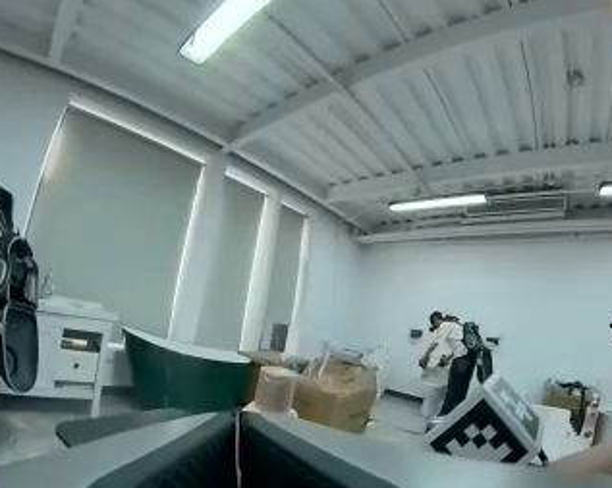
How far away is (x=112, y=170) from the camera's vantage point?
257.8 cm

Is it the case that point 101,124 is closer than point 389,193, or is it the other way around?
point 101,124

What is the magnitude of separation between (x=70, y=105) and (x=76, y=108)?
0.072m

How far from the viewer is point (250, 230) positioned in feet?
13.184

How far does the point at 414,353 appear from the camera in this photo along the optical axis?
4.750 meters

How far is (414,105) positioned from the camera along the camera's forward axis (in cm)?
277.0

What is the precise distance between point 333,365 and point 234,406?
1.109m

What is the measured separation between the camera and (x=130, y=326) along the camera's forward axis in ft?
8.618

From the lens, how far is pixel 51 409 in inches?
58.56

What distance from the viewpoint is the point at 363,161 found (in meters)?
3.923

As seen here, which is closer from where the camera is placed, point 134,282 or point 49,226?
point 49,226

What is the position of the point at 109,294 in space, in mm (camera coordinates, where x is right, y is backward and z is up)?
(-1970, -2474, -488)

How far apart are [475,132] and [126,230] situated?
12.645 feet

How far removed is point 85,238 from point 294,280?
3081 millimetres

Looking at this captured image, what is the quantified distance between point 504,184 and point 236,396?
4.369 meters

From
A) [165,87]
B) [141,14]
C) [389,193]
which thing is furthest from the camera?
[389,193]

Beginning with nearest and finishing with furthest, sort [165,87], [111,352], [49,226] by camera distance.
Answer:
[49,226] → [111,352] → [165,87]

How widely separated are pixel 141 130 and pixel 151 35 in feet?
3.575

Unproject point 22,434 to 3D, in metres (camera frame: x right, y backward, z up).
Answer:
(-1.750, -1.058, -1.219)

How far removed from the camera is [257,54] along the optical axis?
91.47 inches

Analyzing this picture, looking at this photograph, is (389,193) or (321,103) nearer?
(321,103)

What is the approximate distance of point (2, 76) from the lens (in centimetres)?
159.9

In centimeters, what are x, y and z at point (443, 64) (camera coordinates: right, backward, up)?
(117.7, -223.8, 147.7)
